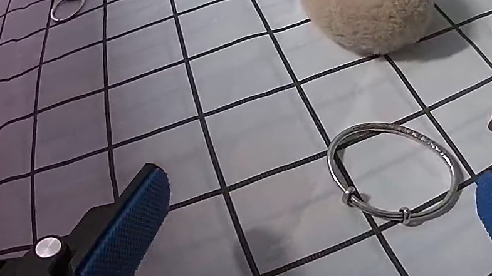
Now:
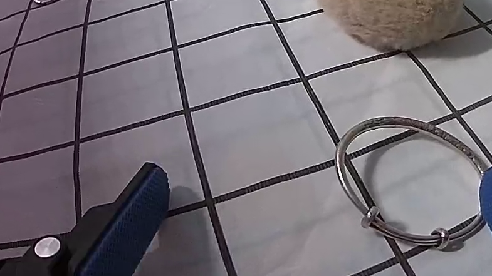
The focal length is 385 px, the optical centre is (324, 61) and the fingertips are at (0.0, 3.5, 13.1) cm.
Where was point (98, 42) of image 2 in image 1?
[117, 57]
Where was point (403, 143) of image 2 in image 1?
[380, 135]
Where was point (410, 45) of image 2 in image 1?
[386, 50]
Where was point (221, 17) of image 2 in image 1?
[224, 30]
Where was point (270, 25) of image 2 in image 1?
[267, 36]
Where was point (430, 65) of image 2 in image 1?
[404, 67]
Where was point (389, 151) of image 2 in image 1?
[368, 142]
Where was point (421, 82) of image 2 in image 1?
[396, 83]
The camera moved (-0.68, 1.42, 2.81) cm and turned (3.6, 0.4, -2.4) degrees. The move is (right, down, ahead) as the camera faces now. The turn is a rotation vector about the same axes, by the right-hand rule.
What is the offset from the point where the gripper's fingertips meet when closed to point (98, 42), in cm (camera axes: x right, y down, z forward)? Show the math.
In image 1: (117, 57)
Lens distortion: significant, but it mostly cancels in the depth
With the camera's turn undone = (117, 57) rotated by (-3.6, -0.4, 2.4) degrees = (113, 72)
Disparity in y = 72 - 42 = 30 px
Pixels from centre = 72 - 61 = 11 px
Depth = (focal length · move down - pixels from centre · move ahead) / disparity = (385 · 1.42 - 11 · 2.81) / 30 = (546.7 - 30.91) / 30 = 515.79 / 30 = 17.2 cm
Right of the camera ≈ -11.5 cm
Down from the camera ≈ -1.0 cm
From the fingertips = (right, down, depth) - fingertips = (-11.5, -1.0, 17.2) - (0.0, 3.5, 13.1) = (-11.5, -4.5, 4.1) cm
If I closed now, would that point be between the fingertips? no
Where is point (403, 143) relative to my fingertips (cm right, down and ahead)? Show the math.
In image 1: (380, 135)
Lens distortion: small
With the camera's turn undone = (380, 135) rotated by (-3.6, -0.4, 2.4) degrees = (374, 163)
Disparity in x = 374 - 403 = -29 px
Pixels from centre = 374 - 324 = 50 px
Depth = (focal length · move right - pixels from centre · move ahead) / disparity = (385 · (-0.68) - 50 · 2.81) / (-29) = (-261.8 - 140.5) / (-29) = -402.3 / (-29) = 13.9 cm
Right of the camera ≈ 3.0 cm
Down from the camera ≈ 3.0 cm
From the fingertips = (right, down, depth) - fingertips = (3.0, 3.0, 13.9) - (0.0, 3.5, 13.1) = (3.0, -0.5, 0.8) cm
If I closed now, would that point be between the fingertips? maybe
